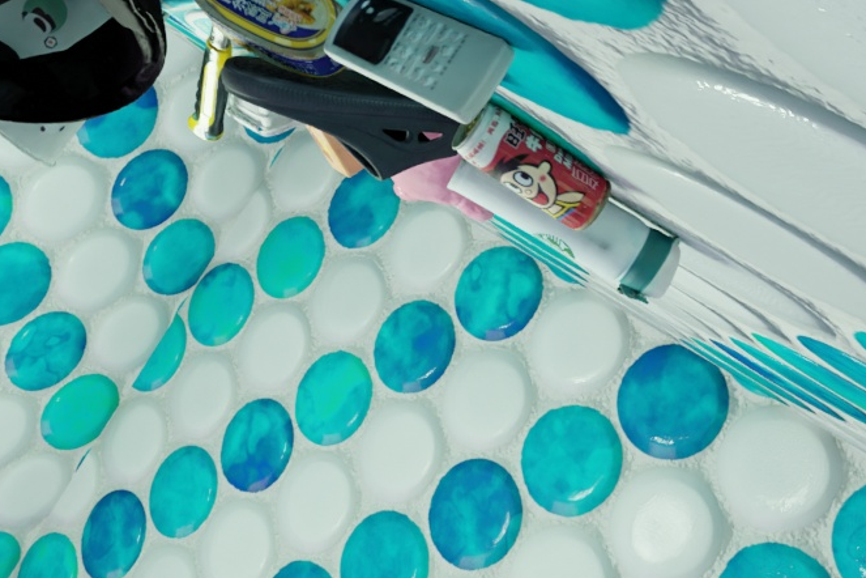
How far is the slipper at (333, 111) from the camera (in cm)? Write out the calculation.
Opposite edges: (229, 58), (438, 159)
Real size parallel to the image plane: about 20.5 cm
Size in pixels = sqrt((438 - 229)^2 + (159 - 58)^2) = 232 px
Focal length: about 1200 px
Distance from the camera = focal length * real size / size in pixels = 1200 * 20.5 / 232 = 106.0 cm
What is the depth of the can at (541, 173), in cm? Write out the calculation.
Opposite edges: (467, 123), (600, 212)
Real size parallel to the image plane: about 13.7 cm
Size in pixels = sqrt((600 - 467)^2 + (212 - 123)^2) = 160 px
Distance from the camera = focal length * real size / size in pixels = 1200 * 13.7 / 160 = 102.8 cm
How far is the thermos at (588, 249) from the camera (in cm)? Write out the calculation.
Opposite edges: (452, 177), (674, 276)
Real size parallel to the image plane: about 22.9 cm
Size in pixels = sqrt((674 - 452)^2 + (276 - 177)^2) = 243 px
Distance from the camera = focal length * real size / size in pixels = 1200 * 22.9 / 243 = 113.1 cm
